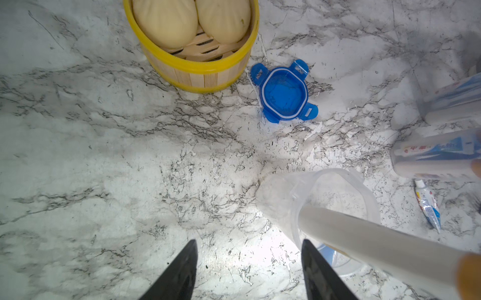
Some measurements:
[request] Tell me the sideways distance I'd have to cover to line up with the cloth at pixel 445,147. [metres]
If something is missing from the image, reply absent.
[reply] absent
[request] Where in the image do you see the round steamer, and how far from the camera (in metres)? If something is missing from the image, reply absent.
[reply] 192,70, 0.198 m
